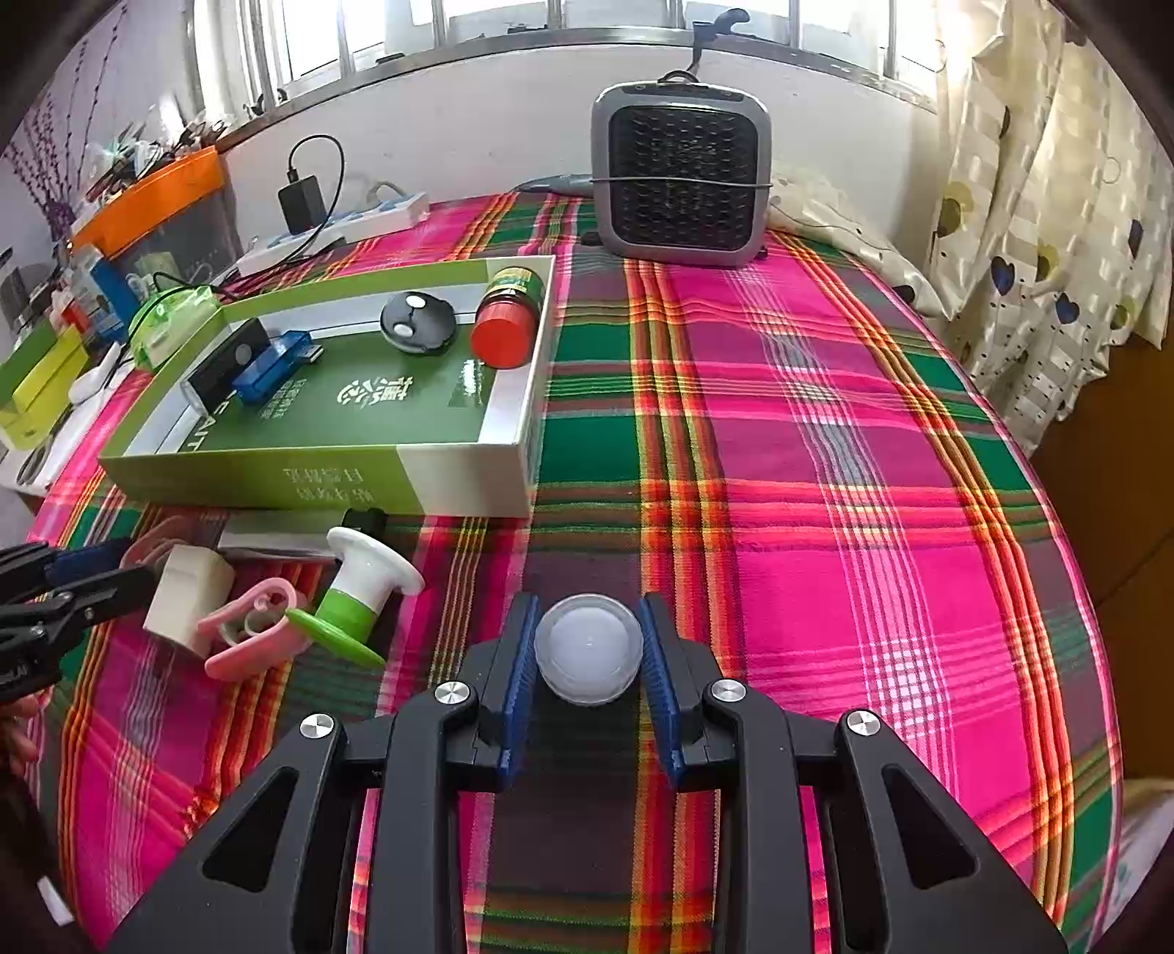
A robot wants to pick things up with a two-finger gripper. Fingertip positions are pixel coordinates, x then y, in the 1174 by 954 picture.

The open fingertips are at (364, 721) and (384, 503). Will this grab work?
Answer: No

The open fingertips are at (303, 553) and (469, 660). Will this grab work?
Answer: Yes

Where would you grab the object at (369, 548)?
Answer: [[347, 713], [406, 536]]

